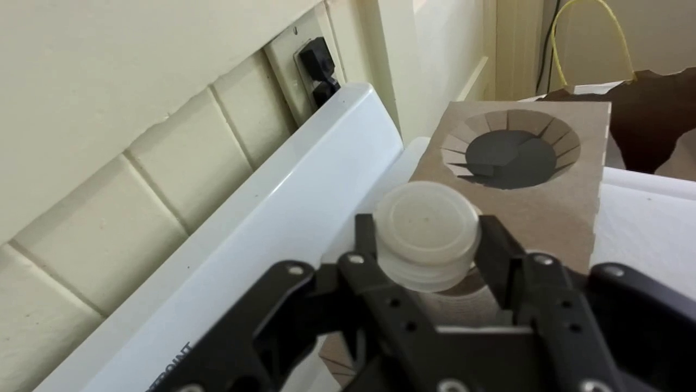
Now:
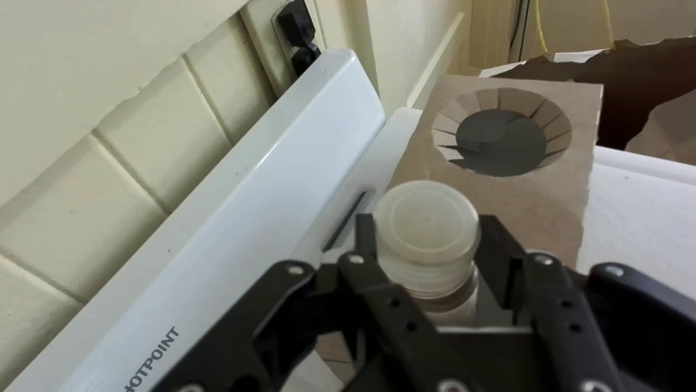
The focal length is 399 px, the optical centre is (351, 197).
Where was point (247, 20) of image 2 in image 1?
[270, 56]
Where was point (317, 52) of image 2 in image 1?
[337, 86]
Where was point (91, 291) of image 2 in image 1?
[113, 305]
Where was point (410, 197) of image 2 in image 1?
[409, 199]
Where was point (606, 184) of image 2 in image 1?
[627, 205]
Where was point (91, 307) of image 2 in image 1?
[111, 320]
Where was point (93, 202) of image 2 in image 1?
[121, 219]
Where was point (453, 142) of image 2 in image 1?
[463, 161]
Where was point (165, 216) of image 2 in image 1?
[186, 237]
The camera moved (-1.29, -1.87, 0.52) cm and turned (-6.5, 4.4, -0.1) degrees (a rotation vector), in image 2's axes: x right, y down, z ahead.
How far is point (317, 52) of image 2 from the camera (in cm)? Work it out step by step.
In image 1: (337, 86)
Lens distortion: small
Without the rotation = (337, 86) rotated by (6.5, -4.4, 0.1) degrees = (305, 35)
Shift in y = 35 - 52 = -17 px
Pixels from centre = 35 - 197 = -162 px
Depth = (focal length · move down - pixels from centre · move ahead) / shift = (399 · (-1.87) - (-162) · 0.52) / (-17) = (-746.13 - (-84.24)) / (-17) = -661.89 / (-17) = 38.9 cm
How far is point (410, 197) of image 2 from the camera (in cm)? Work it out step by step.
In image 1: (409, 199)
Lens distortion: small
Without the rotation = (409, 199) rotated by (6.5, -4.4, 0.1) degrees = (378, 154)
Shift in y = 154 - 197 = -43 px
Pixels from centre = 154 - 197 = -43 px
Depth = (focal length · move down - pixels from centre · move ahead) / shift = (399 · (-1.87) - (-43) · 0.52) / (-43) = (-746.13 - (-22.36)) / (-43) = -723.77 / (-43) = 16.8 cm
